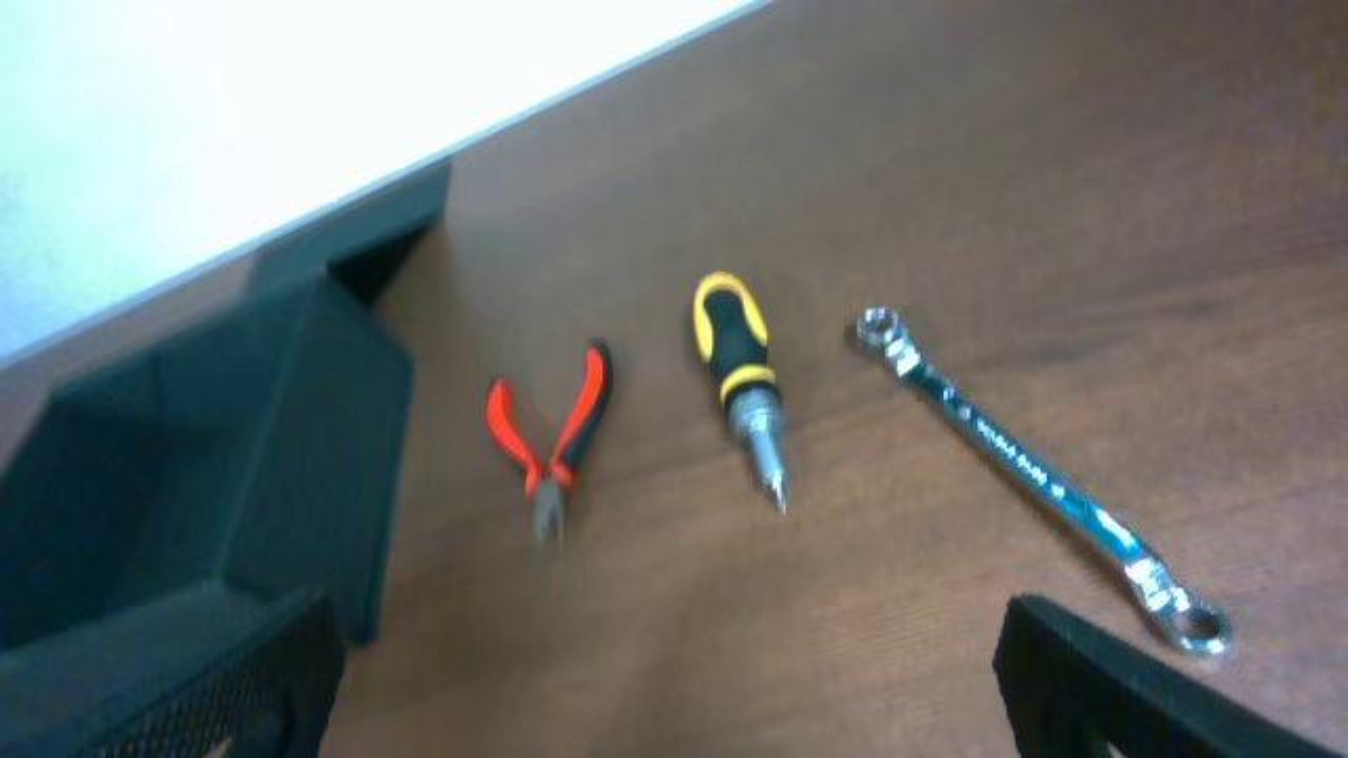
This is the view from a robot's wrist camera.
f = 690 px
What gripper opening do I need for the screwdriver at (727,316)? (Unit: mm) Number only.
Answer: 24
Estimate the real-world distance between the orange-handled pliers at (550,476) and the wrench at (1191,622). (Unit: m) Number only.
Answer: 0.238
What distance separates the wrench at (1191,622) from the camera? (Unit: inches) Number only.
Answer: 7.7
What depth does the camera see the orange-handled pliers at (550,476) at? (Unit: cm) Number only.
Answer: 31.3
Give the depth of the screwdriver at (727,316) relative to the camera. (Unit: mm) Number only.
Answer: 305
